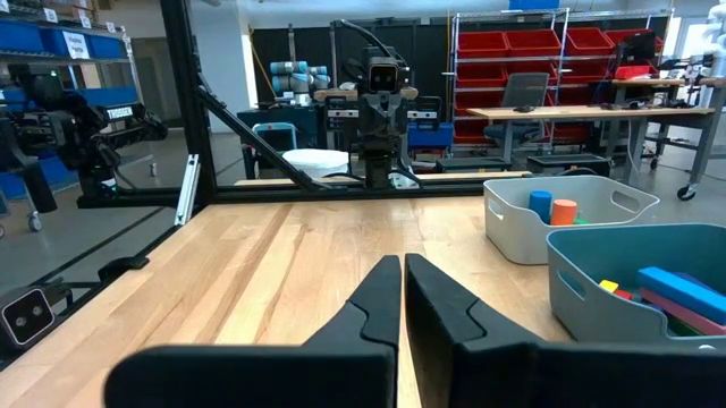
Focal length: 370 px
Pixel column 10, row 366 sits 331 mm from the camera.
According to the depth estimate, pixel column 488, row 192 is 536 mm from the camera.
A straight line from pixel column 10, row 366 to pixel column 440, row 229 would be 534 mm long.
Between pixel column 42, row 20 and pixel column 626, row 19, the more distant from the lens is pixel column 626, row 19.
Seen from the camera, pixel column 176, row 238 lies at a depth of 596 mm.
